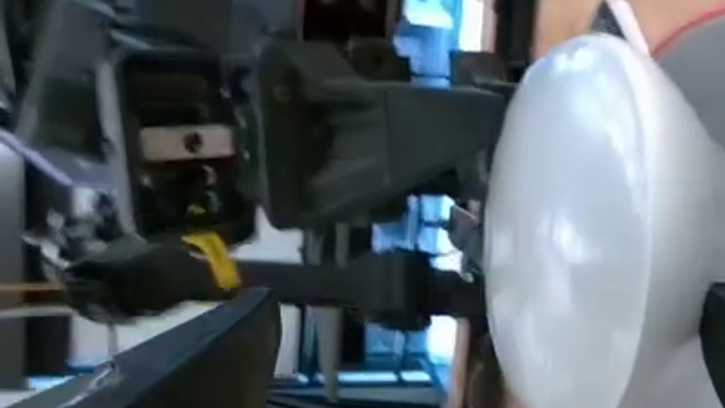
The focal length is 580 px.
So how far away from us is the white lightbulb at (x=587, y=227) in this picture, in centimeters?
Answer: 10.3 cm or so.
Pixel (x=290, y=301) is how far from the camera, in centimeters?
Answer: Pixel (x=290, y=301) sits about 58.7 cm away.
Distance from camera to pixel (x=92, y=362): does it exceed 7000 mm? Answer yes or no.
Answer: no
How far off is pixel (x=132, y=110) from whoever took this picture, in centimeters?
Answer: 17.3 cm, roughly.
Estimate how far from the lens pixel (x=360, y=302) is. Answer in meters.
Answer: 0.596 m, roughly.
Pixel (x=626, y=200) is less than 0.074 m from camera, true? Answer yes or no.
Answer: no
